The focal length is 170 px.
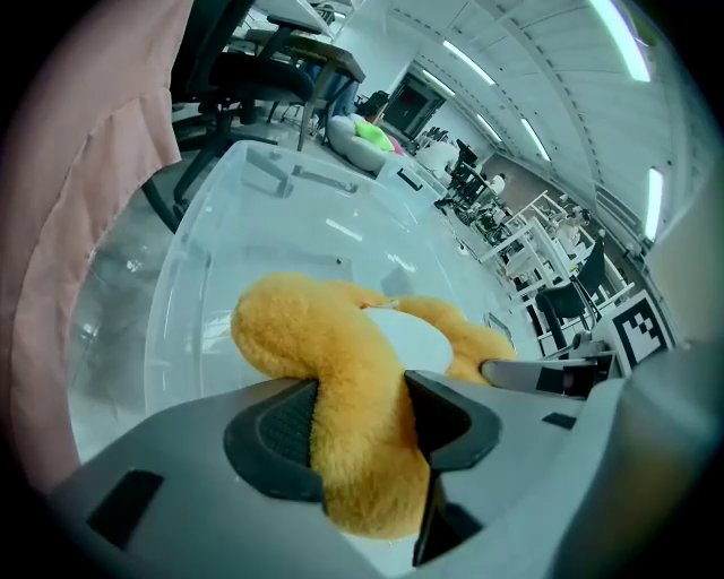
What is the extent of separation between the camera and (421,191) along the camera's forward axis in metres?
0.903

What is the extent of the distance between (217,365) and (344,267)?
464mm

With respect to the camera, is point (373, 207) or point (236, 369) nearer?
point (236, 369)

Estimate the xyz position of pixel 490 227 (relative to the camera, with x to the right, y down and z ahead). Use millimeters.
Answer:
(2878, -1379, 3260)

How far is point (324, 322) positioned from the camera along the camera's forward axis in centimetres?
9.7

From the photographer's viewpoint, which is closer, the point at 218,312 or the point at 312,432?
the point at 312,432

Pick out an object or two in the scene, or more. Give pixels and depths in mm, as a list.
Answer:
- pillow (341, 352): 91 mm

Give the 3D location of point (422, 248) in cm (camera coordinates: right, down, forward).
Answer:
(13.8, -9.5, 38.7)

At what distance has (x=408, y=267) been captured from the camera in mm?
410

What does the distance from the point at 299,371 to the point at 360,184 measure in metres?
0.446

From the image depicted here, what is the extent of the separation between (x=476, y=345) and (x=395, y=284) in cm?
29.7

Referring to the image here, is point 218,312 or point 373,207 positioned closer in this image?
point 218,312

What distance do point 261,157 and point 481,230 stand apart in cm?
430.9

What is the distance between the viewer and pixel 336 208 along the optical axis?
44.8cm

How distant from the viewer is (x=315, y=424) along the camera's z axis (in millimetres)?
84

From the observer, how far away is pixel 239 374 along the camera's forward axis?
0.955ft

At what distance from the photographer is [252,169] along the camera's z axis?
0.916 feet

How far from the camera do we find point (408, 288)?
1.318 feet
